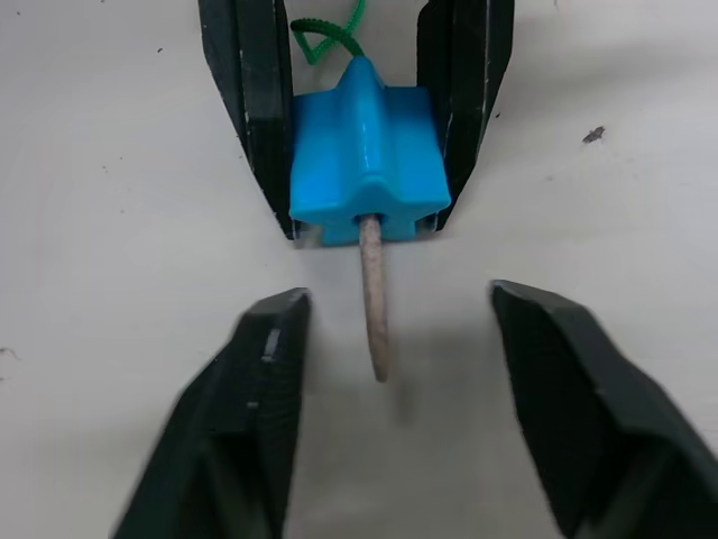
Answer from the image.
Which of pixel (433, 67) and pixel (597, 116) is the camera farther from?
Answer: pixel (597, 116)
Give me the depth of pixel (472, 197). Give it in centimeters. Number only.
Answer: 10.9
Which has more distance from the camera: pixel (415, 209) or pixel (589, 64)?
Answer: pixel (589, 64)
Range to pixel (500, 173) (centimeters)? Number only.
Answer: 11.1
Let me know the depth of pixel (306, 293). Give it in centimeters. Number only.
Answer: 10.1
Estimate, in the real 3D scene, the distance from pixel (472, 197) to pixel (589, 64). Give it in centimeters. Number only.
Answer: 5.4
From pixel (306, 293), how far is pixel (433, 67) (centimeters)? Number only.
Answer: 5.7
